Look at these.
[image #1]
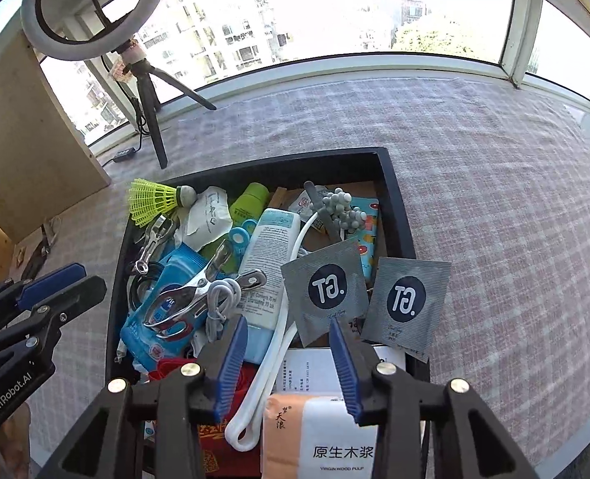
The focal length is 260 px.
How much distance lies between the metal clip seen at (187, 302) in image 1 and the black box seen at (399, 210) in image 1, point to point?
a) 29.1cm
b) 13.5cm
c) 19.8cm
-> c
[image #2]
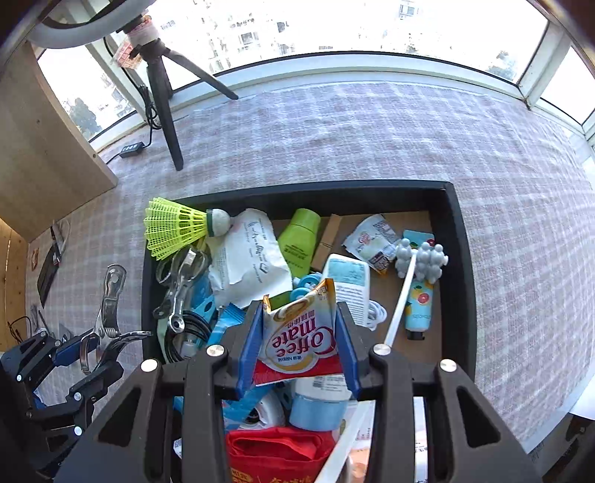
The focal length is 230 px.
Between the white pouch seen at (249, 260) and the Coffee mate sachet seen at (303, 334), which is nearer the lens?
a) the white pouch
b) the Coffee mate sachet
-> b
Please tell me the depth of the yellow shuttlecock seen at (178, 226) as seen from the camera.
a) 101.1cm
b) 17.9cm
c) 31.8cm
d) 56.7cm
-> b
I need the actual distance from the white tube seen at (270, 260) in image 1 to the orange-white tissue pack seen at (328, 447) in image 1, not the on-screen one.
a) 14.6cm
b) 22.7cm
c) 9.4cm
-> a
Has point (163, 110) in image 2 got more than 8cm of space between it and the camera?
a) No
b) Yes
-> b
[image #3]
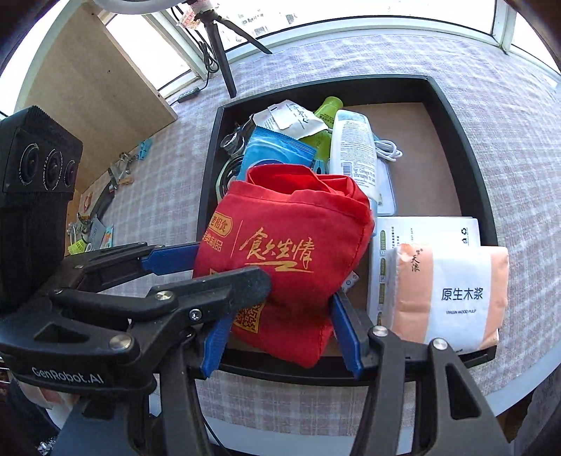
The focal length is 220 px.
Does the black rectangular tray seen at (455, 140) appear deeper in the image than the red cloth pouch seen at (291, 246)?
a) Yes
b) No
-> a
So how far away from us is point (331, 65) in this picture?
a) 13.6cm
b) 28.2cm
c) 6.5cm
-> b
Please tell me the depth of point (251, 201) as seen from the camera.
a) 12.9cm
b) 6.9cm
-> a
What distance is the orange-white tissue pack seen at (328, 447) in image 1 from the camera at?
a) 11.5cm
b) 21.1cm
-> a
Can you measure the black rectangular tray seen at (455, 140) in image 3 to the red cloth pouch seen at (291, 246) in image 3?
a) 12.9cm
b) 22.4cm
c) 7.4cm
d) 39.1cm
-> b
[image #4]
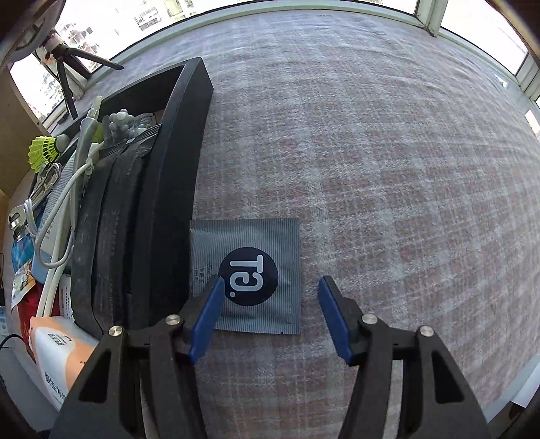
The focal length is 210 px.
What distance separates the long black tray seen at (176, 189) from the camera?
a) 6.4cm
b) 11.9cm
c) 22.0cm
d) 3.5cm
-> b
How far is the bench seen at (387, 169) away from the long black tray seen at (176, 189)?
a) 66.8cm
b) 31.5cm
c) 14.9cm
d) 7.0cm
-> c
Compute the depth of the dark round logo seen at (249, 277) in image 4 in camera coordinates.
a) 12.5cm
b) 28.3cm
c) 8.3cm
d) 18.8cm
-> a
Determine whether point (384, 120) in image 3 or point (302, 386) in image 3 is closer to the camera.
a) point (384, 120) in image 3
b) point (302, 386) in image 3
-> b
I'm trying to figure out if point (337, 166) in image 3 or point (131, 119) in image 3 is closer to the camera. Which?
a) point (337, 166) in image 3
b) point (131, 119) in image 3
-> a
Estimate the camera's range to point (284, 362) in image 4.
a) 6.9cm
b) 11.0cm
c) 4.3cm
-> b
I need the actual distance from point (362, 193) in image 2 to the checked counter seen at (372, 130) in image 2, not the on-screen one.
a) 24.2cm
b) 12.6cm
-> b
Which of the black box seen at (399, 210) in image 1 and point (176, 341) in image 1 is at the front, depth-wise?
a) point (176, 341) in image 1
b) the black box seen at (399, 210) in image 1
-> a
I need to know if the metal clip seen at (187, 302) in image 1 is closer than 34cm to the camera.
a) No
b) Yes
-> b
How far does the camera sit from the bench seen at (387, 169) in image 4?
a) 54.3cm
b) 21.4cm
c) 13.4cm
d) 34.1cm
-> c
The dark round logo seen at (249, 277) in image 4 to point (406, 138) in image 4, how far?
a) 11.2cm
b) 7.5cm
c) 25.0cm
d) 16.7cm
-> d
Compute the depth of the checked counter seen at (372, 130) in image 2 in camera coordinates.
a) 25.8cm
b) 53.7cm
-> a
